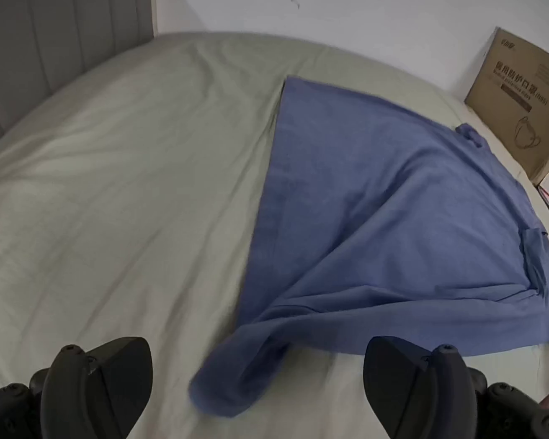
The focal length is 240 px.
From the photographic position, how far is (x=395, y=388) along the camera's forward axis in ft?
0.213

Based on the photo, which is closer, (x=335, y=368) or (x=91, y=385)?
(x=91, y=385)

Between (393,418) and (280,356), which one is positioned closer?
(393,418)

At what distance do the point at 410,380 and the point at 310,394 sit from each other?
106 mm

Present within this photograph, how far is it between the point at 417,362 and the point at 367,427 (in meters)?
0.127

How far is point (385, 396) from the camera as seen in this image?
69 mm

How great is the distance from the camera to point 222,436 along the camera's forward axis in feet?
0.363

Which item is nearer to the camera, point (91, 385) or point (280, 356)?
point (91, 385)

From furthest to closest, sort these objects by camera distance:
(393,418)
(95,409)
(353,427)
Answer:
(353,427), (393,418), (95,409)

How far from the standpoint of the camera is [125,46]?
0.567 metres

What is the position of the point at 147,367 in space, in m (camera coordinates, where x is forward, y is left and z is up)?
(0.081, 0.055, -0.064)

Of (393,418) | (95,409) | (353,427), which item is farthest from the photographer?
(353,427)

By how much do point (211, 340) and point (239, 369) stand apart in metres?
0.033

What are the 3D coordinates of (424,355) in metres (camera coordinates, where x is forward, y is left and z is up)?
(0.065, -0.054, -0.047)

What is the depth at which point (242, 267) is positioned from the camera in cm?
19.7

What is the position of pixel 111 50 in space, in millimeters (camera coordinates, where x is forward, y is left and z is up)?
(510, 498, 552)

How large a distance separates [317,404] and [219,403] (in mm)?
69

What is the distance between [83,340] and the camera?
0.129 meters

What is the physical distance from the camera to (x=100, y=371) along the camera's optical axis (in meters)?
0.049

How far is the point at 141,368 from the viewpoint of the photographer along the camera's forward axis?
0.248 feet

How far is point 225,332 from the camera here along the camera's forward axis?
6.28 inches

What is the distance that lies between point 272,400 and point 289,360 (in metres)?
0.032
